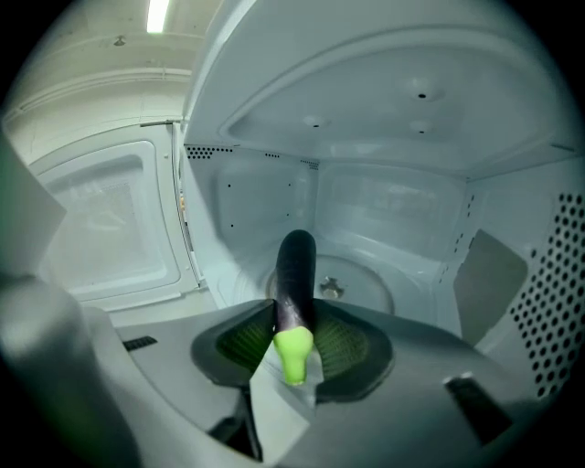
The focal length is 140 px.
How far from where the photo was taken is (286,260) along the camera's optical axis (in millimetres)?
128

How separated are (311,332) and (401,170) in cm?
27.4

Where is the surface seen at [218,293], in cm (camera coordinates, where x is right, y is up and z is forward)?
(-9.4, -7.7, 15.2)

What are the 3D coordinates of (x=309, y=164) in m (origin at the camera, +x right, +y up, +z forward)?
(0.034, 0.140, 0.270)

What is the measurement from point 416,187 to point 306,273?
0.236 meters

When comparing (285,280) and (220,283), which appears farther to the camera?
(220,283)

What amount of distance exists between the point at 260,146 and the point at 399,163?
22.3 centimetres

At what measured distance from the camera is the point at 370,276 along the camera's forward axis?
195mm

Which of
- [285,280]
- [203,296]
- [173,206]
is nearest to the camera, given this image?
[285,280]

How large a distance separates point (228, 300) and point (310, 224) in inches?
9.62

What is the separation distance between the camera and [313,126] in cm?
13.8

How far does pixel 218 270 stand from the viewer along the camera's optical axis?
0.192m

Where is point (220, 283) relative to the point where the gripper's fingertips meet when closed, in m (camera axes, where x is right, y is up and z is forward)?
(-0.091, -0.017, 0.062)

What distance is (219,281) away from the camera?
17.3 centimetres

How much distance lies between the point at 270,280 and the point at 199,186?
154 millimetres

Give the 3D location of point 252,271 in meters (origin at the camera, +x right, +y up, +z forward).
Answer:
(-0.061, -0.060, 0.200)

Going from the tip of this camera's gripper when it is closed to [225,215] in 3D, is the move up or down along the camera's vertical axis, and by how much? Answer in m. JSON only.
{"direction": "up", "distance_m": 0.078}

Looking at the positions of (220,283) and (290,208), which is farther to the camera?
(290,208)

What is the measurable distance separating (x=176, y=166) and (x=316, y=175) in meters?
0.260

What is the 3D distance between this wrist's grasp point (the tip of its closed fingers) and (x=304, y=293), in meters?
0.018

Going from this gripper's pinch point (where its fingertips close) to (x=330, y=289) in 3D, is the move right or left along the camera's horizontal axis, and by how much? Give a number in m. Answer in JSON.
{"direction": "right", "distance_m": 0.056}

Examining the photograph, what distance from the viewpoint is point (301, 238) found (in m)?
0.146

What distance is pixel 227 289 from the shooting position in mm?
162

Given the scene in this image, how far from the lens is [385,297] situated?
0.155m

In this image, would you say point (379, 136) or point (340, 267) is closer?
point (379, 136)

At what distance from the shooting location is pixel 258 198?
22.7cm

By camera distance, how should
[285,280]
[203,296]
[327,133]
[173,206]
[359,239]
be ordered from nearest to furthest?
[285,280] → [173,206] → [327,133] → [203,296] → [359,239]
